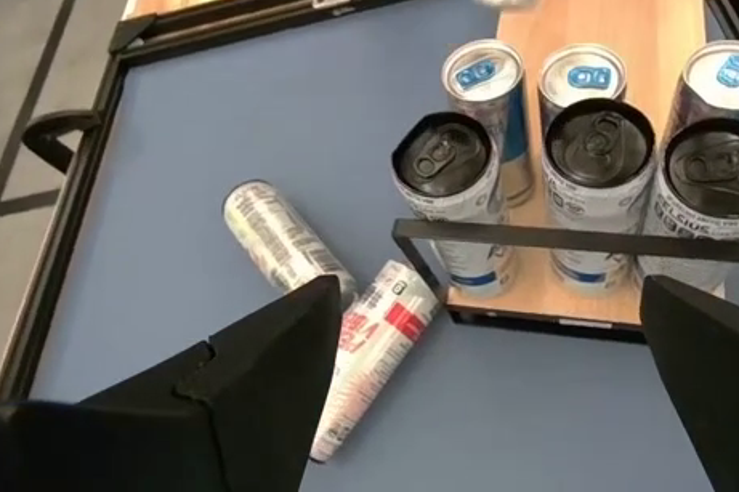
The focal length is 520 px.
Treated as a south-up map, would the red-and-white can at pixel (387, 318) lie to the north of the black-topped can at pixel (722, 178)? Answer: yes
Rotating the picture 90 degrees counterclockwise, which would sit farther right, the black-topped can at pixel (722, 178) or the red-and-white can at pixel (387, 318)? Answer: the red-and-white can
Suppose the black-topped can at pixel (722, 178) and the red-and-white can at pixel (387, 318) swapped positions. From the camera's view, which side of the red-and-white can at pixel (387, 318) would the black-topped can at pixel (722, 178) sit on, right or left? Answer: left
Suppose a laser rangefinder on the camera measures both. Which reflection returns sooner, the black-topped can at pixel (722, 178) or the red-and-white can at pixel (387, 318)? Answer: the black-topped can
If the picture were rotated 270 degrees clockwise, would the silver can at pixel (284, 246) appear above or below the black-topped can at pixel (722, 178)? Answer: below
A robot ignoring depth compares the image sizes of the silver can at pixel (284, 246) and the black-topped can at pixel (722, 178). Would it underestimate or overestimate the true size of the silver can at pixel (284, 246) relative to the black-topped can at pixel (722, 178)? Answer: underestimate
